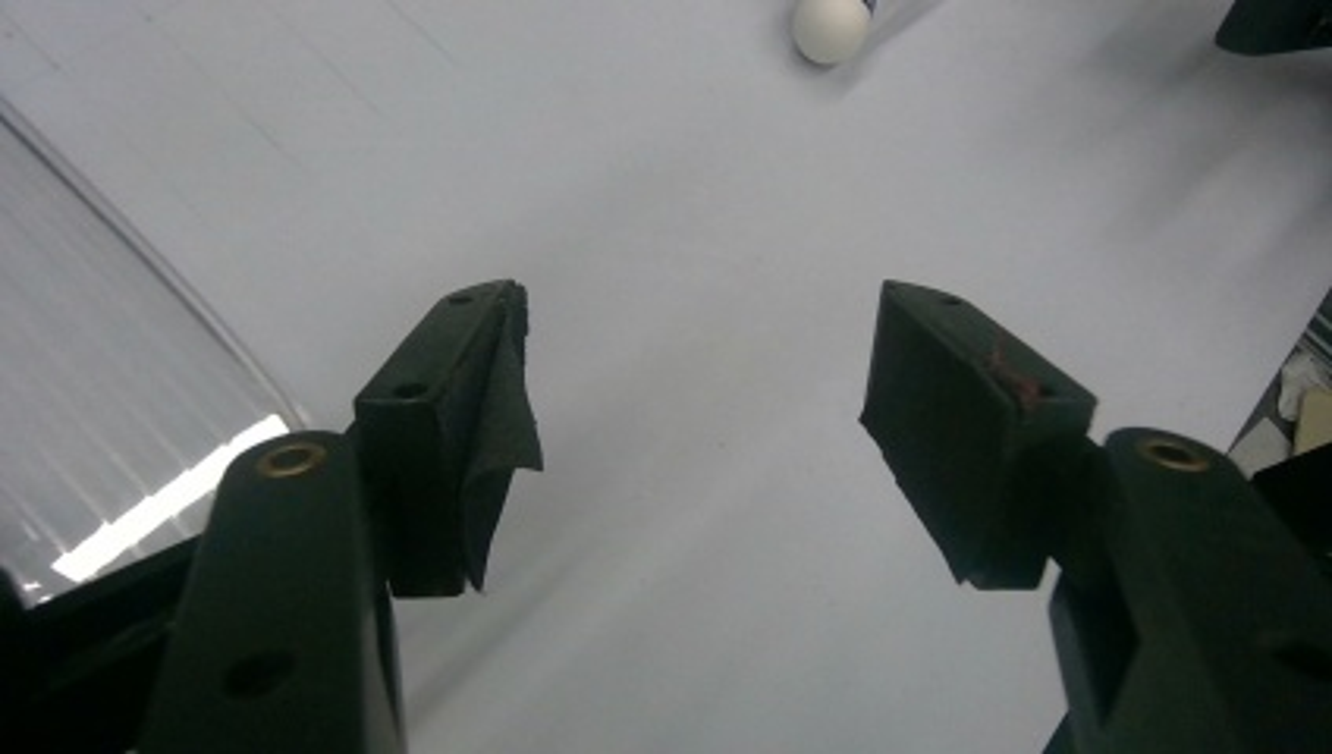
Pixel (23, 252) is 0 millimeters above the table.
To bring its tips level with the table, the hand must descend 95 millimeters.
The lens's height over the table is 195 millimeters.
